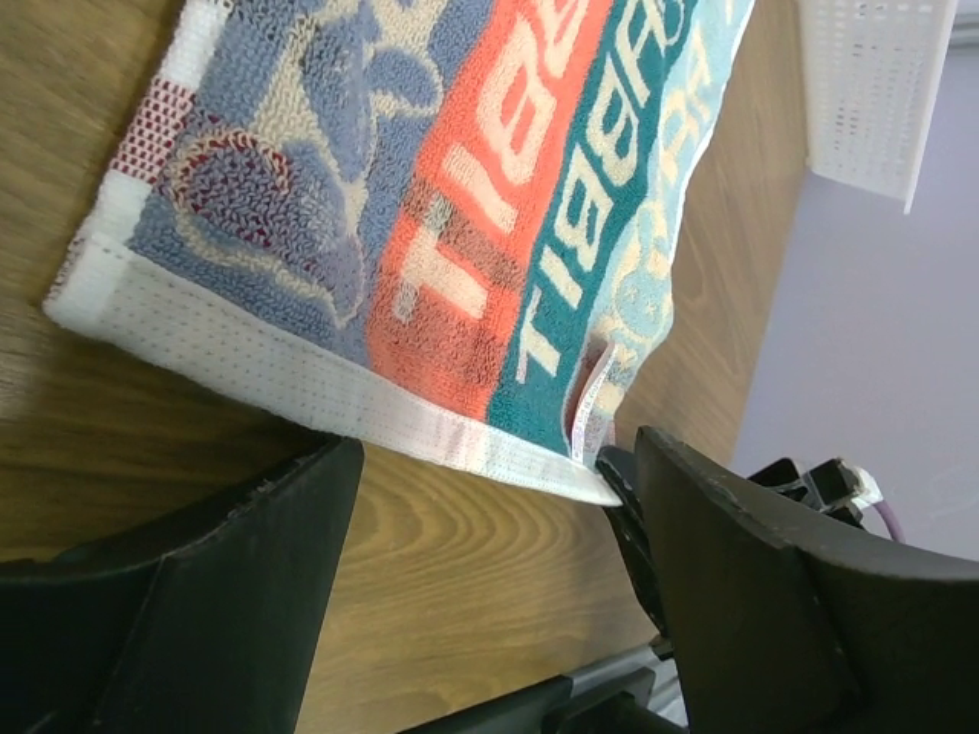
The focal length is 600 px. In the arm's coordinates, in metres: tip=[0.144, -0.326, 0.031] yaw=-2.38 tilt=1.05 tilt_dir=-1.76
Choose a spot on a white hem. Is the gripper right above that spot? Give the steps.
White hem: at (384, 421)
Where the gripper would land: (404, 408)
Error right in the picture: about -0.008 m
Error up in the picture: about -0.001 m
Picture right, in the arm's axes = (cos(yaw), sin(yaw)) = (cos(-2.38), sin(-2.38)) = (-0.724, -0.690)
Picture up, in the arm's axes = (-sin(yaw), cos(yaw)) = (0.690, -0.724)
Move = error right * picture right + error up * picture up = -0.008 * (-0.724, -0.690) + (-0.001) * (0.690, -0.724) = (0.005, 0.006) m
New position = tip + move = (0.144, -0.326) + (0.005, 0.006) = (0.149, -0.320) m
Distance to move = sqrt(0.005^2 + 0.006^2) = 0.008 m
Lined up (within 0.02 m)? 0.008 < 0.02, so yes
